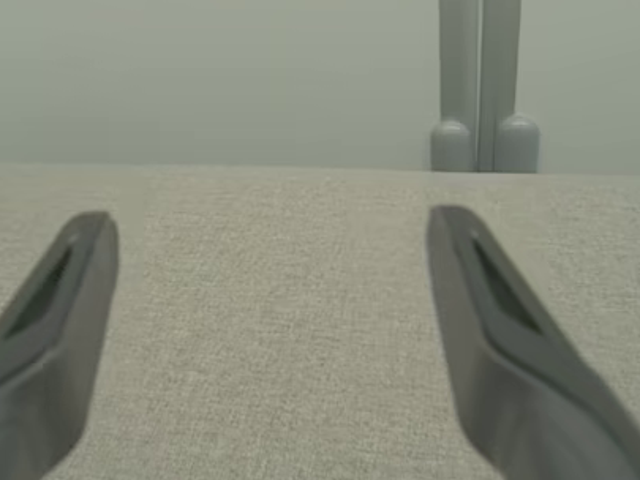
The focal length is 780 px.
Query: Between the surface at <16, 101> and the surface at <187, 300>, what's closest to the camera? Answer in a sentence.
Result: The surface at <187, 300> is nearer the lens.
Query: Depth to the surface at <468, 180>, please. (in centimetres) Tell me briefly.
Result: Roughly 46.3 centimetres from the viewpoint.
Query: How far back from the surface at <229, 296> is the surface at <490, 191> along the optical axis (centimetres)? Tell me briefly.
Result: Around 7.5 centimetres deeper.
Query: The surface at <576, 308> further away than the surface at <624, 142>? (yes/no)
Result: No.
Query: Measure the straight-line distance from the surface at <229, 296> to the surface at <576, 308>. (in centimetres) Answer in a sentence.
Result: The distance is about 15.6 centimetres.
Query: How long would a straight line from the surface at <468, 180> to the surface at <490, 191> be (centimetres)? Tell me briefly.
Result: 1.8 centimetres or so.
